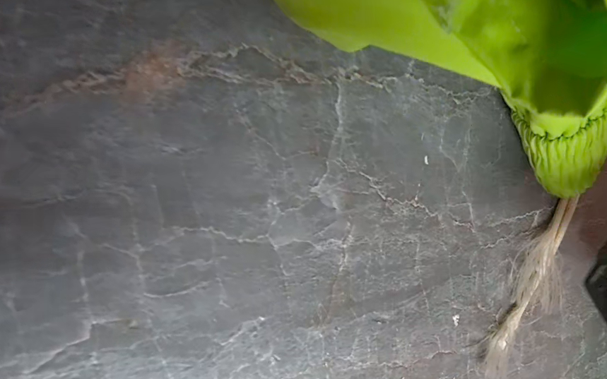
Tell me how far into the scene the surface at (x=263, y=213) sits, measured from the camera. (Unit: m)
0.184 metres

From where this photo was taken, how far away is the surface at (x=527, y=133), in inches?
8.7 inches

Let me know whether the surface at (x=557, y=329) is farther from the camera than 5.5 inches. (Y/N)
Y

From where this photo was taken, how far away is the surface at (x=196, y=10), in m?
0.169 metres

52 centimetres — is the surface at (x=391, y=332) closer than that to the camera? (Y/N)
Y

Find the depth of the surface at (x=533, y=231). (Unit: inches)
9.9 inches

